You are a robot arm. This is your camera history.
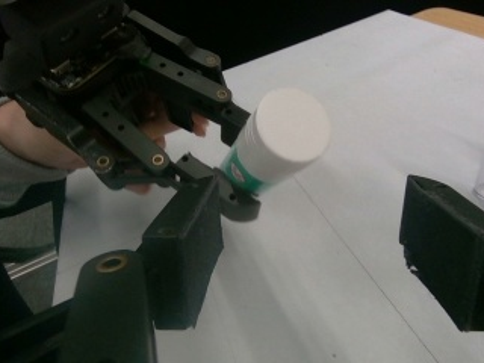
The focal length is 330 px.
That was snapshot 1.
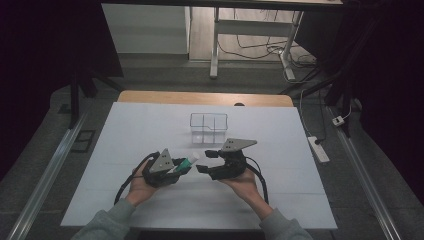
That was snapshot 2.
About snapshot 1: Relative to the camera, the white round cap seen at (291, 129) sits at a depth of 10.4 cm.
